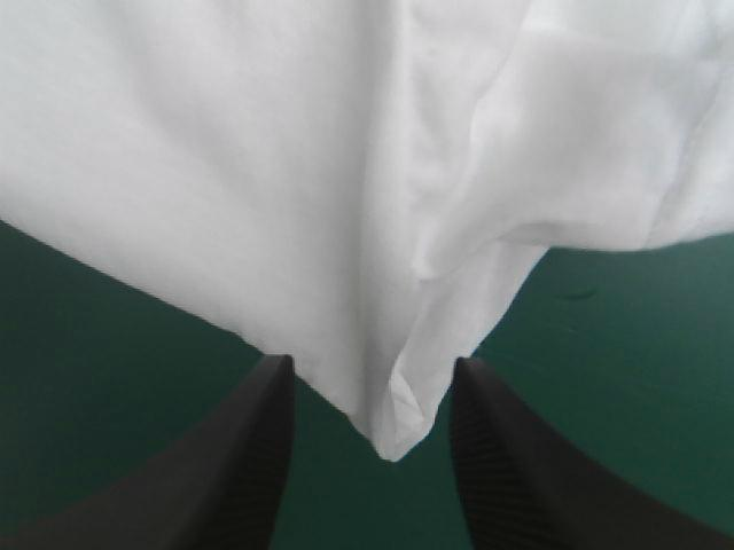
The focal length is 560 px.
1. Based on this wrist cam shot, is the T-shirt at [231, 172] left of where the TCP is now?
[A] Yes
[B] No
[A]
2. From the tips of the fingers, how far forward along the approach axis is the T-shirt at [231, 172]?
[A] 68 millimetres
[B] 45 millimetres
[B]
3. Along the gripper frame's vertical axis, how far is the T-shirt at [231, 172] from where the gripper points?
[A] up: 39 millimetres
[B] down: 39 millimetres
[A]
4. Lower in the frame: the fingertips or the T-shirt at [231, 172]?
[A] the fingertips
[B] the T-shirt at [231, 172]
[A]
